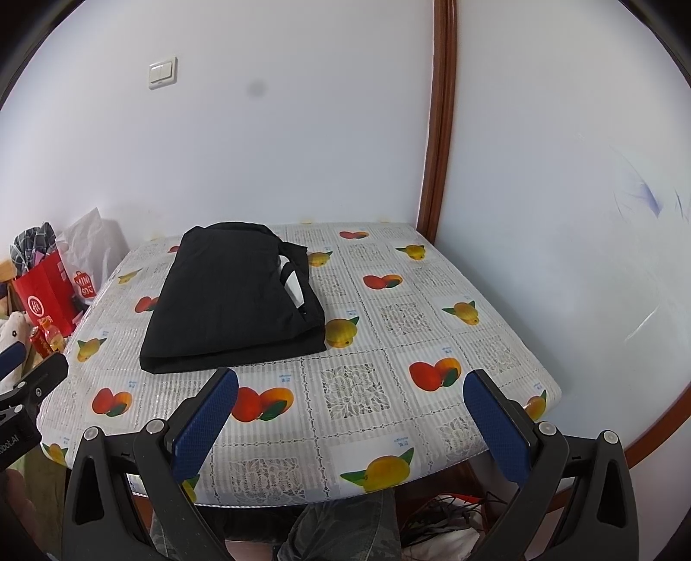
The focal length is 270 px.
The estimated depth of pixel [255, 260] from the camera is 0.464 m.
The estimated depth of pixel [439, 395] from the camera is 0.335 m.
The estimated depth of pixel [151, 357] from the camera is 0.301 m.
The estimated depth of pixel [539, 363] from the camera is 0.378 m.
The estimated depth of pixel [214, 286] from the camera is 0.409 m.
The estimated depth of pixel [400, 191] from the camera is 0.839 m.
